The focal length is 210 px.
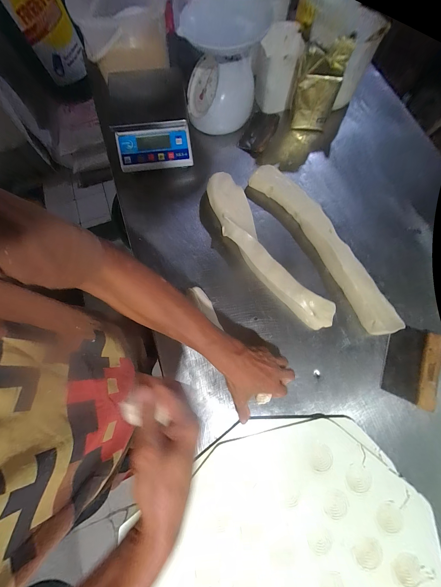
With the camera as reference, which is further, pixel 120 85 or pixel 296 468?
pixel 120 85

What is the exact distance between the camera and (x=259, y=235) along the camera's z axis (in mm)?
544

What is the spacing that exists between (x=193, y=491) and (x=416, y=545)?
0.367 m

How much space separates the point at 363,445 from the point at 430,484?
117mm

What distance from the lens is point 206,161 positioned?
0.597 m

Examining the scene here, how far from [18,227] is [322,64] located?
0.669m

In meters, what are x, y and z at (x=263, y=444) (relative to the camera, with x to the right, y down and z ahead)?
(0.077, 0.273, 0.388)

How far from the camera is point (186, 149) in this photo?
49.6 cm

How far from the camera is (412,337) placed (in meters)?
0.437

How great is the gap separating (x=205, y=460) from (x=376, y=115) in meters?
0.947

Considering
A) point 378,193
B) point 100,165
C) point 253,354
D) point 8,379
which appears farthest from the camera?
point 100,165

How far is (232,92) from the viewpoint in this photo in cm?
52.9

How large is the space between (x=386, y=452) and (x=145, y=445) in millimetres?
435

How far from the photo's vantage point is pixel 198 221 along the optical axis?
514 mm

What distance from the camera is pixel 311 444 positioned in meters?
0.385

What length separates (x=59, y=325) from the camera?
228 mm

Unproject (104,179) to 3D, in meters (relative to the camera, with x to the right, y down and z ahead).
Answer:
(-0.743, -0.731, 1.372)

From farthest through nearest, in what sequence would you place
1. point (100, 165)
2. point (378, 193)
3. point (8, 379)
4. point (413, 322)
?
point (100, 165), point (378, 193), point (413, 322), point (8, 379)

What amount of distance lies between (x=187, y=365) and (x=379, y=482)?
1.279 ft

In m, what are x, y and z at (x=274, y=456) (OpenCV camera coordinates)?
(0.096, 0.293, 0.385)

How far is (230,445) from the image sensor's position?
38.8cm

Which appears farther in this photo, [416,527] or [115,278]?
[416,527]

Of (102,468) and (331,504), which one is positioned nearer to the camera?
(102,468)
